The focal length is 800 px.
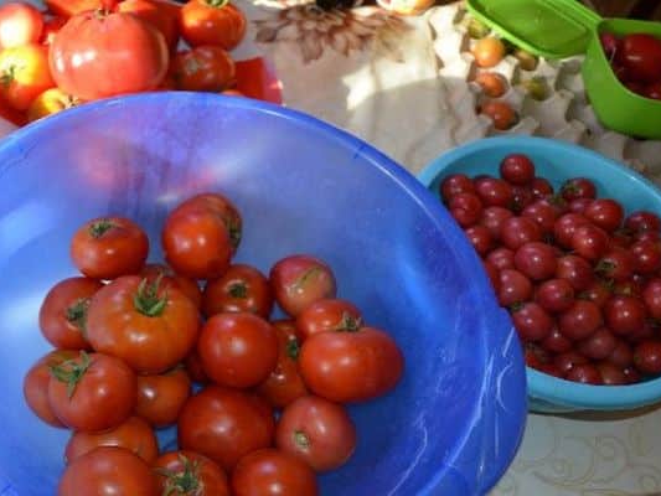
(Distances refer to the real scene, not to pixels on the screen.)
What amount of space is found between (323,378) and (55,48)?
43 centimetres

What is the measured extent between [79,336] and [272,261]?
0.22m

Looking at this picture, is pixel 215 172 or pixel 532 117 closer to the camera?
pixel 215 172

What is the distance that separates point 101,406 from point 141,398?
7cm

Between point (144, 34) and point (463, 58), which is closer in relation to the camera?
point (144, 34)

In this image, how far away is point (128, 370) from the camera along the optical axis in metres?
0.58

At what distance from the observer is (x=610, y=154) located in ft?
3.65

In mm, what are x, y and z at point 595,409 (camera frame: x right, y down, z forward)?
(262, 160, 789)

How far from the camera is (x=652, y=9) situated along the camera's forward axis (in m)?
1.48

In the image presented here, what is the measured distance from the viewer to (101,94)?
2.58 feet

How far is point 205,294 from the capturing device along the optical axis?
71 cm

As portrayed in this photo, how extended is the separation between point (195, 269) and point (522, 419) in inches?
11.6

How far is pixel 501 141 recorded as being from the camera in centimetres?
97

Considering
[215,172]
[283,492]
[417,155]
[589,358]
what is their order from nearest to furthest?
[283,492], [215,172], [589,358], [417,155]

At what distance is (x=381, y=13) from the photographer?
3.86ft

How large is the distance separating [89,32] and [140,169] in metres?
0.16

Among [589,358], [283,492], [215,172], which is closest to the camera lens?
[283,492]

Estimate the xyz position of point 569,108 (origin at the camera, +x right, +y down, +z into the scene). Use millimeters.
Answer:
(347, -202, 1158)

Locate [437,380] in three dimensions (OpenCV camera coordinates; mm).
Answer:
(86, 106, 643)

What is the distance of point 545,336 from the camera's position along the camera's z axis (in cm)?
85

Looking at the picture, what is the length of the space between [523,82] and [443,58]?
122 mm

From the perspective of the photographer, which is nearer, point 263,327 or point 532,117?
point 263,327

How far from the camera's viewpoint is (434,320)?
673 mm
